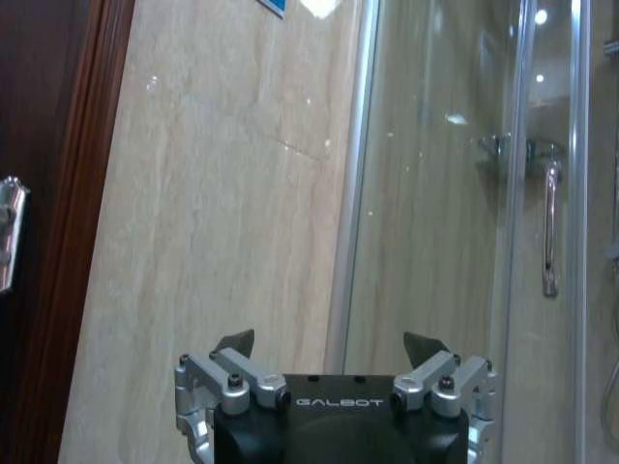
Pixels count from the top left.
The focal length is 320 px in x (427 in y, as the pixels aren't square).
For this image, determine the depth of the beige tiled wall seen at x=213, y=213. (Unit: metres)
0.60 metres

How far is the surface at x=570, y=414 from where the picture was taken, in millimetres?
428 millimetres

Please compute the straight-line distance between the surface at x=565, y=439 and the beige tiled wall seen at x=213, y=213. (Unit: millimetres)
611 millimetres

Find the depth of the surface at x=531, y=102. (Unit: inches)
20 inches

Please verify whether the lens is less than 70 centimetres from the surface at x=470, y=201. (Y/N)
N

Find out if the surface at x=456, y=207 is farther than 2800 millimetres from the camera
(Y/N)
N

